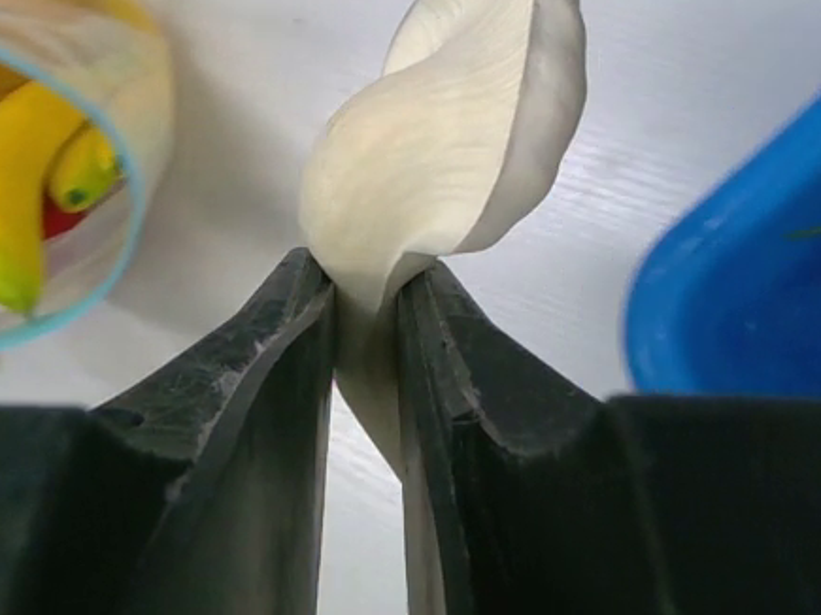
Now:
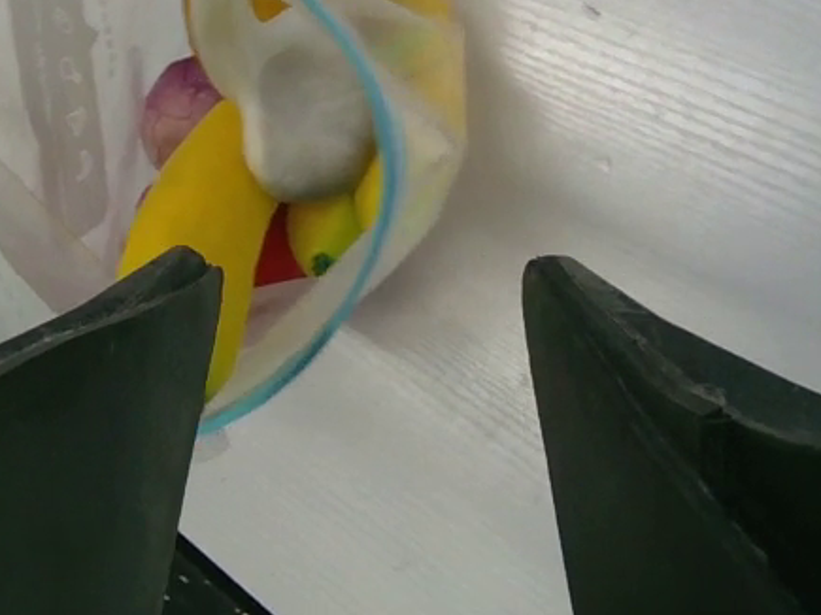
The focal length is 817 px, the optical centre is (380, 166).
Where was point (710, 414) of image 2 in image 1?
on the gripper
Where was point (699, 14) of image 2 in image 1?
[367, 13]
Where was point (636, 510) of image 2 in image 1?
on the gripper
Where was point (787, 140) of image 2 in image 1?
hidden
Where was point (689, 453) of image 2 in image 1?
on the gripper
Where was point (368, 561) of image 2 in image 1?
hidden
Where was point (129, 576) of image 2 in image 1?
on the gripper
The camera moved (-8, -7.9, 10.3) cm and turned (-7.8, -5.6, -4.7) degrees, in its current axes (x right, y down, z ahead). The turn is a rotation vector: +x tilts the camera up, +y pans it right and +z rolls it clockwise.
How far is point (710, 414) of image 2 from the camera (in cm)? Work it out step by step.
Match in image 1: it moves with the camera, so can't triangulate
Depth ≈ 7.4 cm
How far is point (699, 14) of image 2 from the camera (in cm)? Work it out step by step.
Match in image 1: (367, 13)
Lens distortion: small
With the camera's turn undone = (367, 13) rotated by (7.8, 5.6, 4.7) degrees = (466, -104)
Disparity in x = 466 - 699 = -233 px
Pixels from centre = 466 - 380 = 86 px
Depth = (focal length * move right - pixels from centre * move ahead) / disparity = (817 * (-8) - 86 * 10.3) / (-233) = (-6536 - 885.8) / (-233) = -7421.8 / (-233) = 31.9 cm
